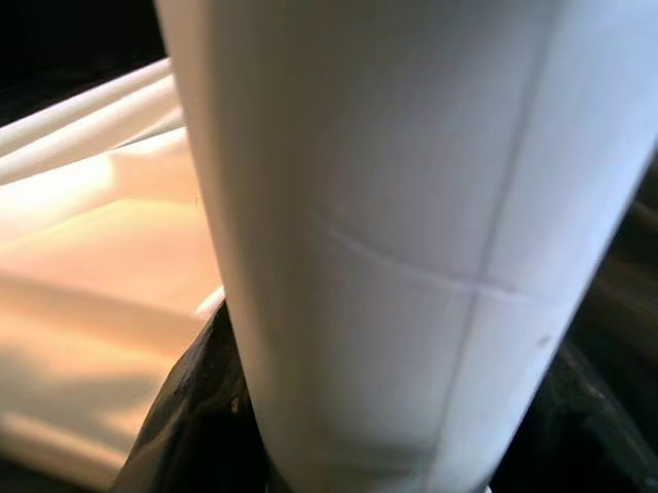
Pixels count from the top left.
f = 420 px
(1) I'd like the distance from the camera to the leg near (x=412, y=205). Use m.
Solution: 0.044
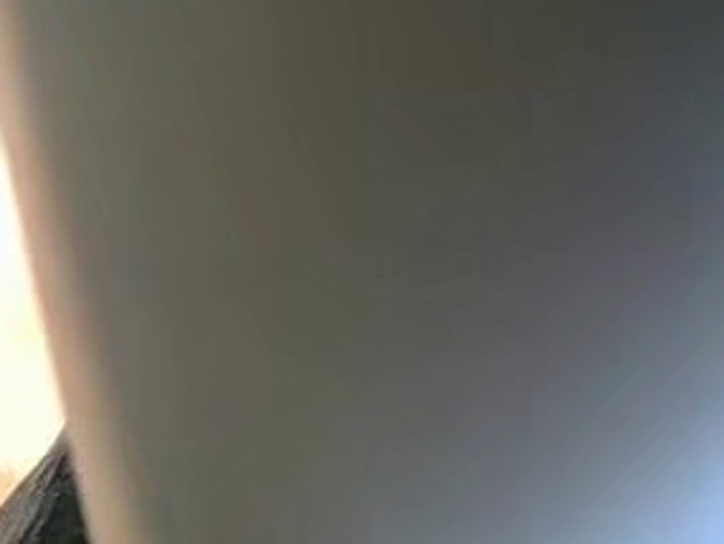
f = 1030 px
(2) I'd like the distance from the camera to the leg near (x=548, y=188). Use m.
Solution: 0.047
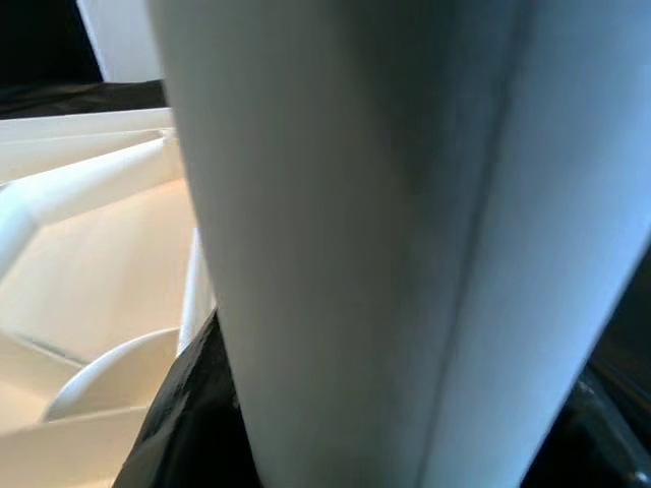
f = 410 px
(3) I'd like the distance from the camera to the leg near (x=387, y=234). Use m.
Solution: 0.047
